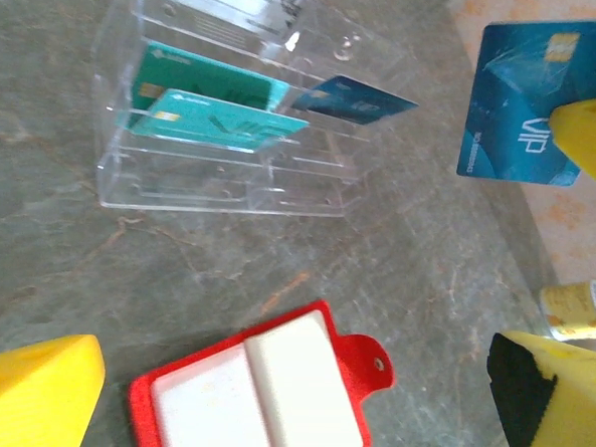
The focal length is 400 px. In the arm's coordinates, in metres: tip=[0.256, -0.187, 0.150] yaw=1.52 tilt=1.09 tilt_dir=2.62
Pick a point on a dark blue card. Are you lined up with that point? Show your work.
Dark blue card: pixel (518, 106)
Going straight down, the gripper lands at: (107, 377)
Offset right in the image ≈ 0.098 m
Offset up in the image ≈ 0.105 m
Image right, in the arm's axes = (cos(yaw), sin(yaw)) = (cos(1.52), sin(1.52)) = (0.051, 0.999)
Image up, in the arm's axes = (-sin(yaw), cos(yaw)) = (-0.999, 0.051)
Move = offset right × image right + offset up × image up = 0.098 × (0.051, 0.999) + 0.105 × (-0.999, 0.051) = (-0.100, 0.103) m
Goal = tip + move = (0.256, -0.187) + (-0.100, 0.103) = (0.156, -0.084) m
Length of the move = √((-0.100)² + 0.103²) = 0.144 m
Lined up (within 0.02 m)? 0.144 ≥ 0.02, so no
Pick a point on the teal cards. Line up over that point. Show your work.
Teal cards: pixel (217, 117)
Going straight down, the gripper lands at: (107, 377)
Offset right in the image ≈ 0.012 m
Offset up in the image ≈ 0.125 m
Image right, in the arm's axes = (cos(yaw), sin(yaw)) = (cos(1.52), sin(1.52)) = (0.051, 0.999)
Image up, in the arm's axes = (-sin(yaw), cos(yaw)) = (-0.999, 0.051)
Move = offset right × image right + offset up × image up = 0.012 × (0.051, 0.999) + 0.125 × (-0.999, 0.051) = (-0.124, 0.018) m
Goal = tip + move = (0.256, -0.187) + (-0.124, 0.018) = (0.132, -0.169) m
Length of the move = √((-0.124)² + 0.018²) = 0.125 m
Lined up before moving (within 0.02 m)? 0.125 ≥ 0.02, so no
